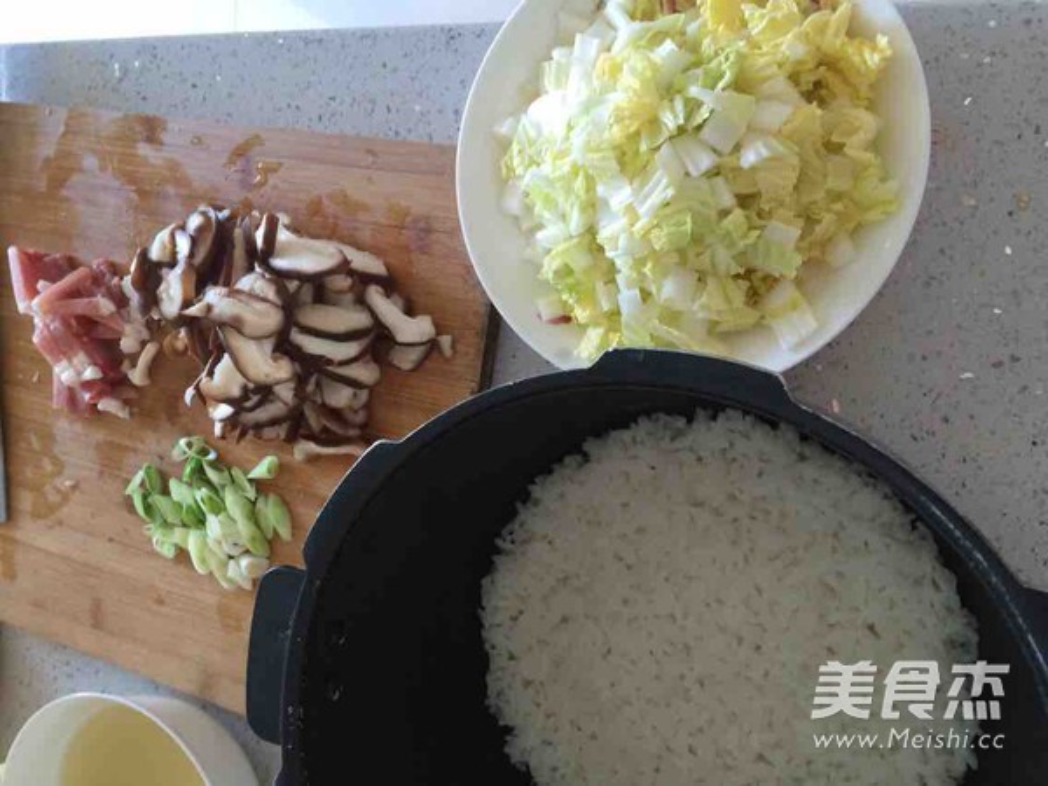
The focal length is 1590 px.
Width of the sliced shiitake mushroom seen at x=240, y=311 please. 1.9 cm.
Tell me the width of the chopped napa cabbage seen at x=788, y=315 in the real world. 1.9 cm.
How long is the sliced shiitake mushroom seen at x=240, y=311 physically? 4.3 cm.
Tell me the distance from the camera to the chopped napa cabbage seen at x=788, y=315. 67.6 cm.
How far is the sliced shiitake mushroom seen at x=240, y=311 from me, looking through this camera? 76.4 cm.
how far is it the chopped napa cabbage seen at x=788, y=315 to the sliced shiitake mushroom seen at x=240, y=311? 26.5 cm.
